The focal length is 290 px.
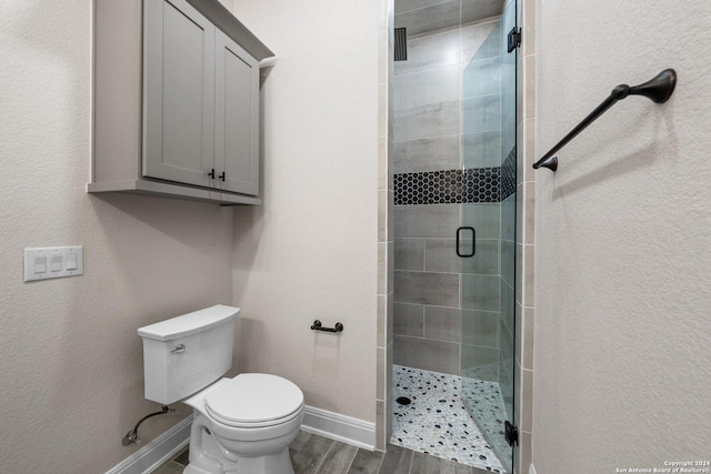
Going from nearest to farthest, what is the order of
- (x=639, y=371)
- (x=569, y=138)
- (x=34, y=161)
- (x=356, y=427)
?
(x=639, y=371)
(x=569, y=138)
(x=34, y=161)
(x=356, y=427)

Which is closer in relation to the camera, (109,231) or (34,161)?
(34,161)

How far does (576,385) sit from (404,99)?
229cm

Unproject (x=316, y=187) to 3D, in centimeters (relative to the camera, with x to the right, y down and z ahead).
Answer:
(-23, -30, 169)

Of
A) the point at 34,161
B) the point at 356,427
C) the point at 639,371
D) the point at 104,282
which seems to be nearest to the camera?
the point at 639,371

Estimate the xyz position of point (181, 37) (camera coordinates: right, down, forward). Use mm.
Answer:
(-752, -865, 1235)

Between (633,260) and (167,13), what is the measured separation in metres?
1.73

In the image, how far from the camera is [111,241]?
4.13 ft

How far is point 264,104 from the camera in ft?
5.95

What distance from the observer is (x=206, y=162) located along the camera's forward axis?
4.50 feet

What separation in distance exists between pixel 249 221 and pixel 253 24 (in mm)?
1276

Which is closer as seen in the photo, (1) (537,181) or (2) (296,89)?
(1) (537,181)

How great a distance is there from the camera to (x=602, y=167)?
0.66 m

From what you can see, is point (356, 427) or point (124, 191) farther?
point (356, 427)

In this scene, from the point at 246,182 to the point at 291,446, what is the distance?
1.49m

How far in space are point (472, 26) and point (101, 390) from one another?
3.21 meters

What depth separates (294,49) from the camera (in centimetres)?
173

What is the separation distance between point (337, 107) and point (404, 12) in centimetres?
113

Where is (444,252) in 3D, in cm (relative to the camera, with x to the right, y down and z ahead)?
(73, 13, 235)

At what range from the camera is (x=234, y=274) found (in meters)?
1.90

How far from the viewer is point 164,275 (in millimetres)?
1482

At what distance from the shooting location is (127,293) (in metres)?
1.32

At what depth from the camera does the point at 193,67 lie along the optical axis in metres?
1.30
